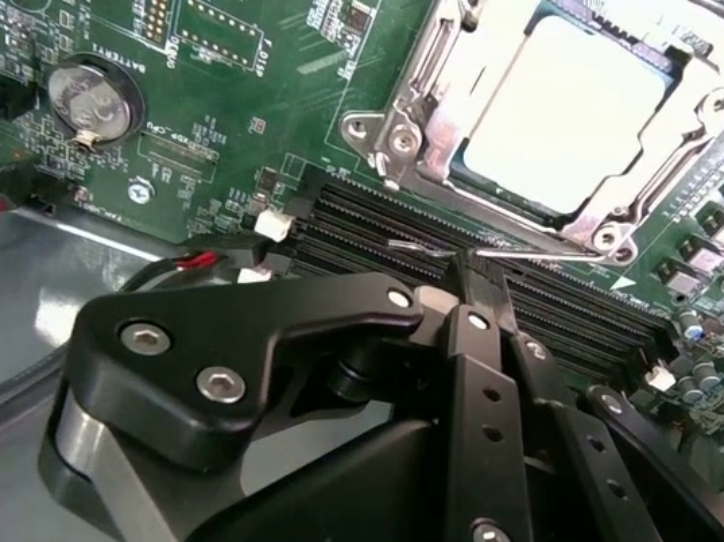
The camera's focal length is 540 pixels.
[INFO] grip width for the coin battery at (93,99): 2.3 centimeters
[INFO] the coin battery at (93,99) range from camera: 13.8 centimeters
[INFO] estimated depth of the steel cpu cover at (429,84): 13.4 centimeters
